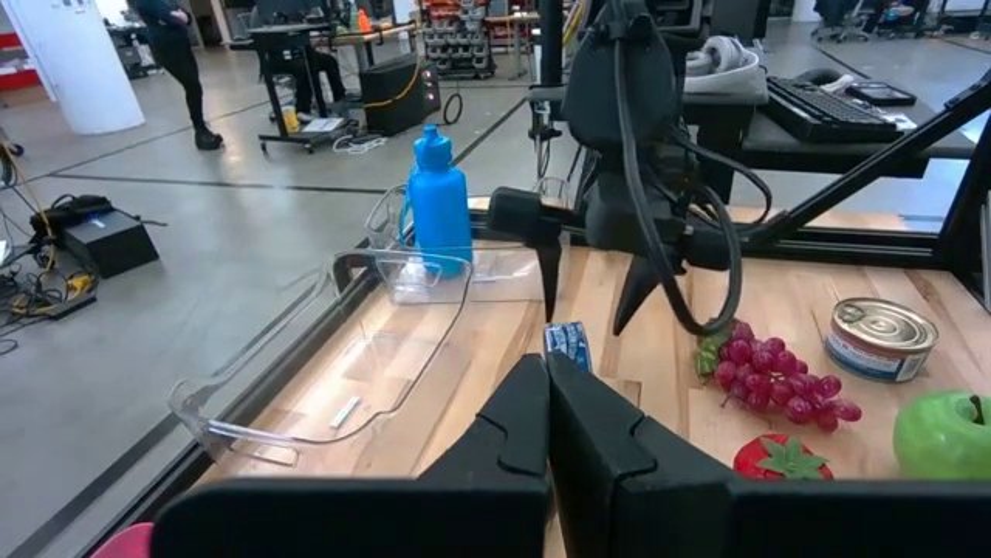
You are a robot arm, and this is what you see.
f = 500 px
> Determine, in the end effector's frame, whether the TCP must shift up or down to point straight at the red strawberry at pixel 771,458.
It's down.
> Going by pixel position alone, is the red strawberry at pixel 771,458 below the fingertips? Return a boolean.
True.
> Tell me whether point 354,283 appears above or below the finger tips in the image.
Point 354,283 appears above the finger tips in the image.
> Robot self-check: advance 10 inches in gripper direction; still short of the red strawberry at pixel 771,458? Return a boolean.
false
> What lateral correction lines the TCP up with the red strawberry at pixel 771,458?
From here, 7 inches right.
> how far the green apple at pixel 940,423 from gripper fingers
Estimated at 16 inches.
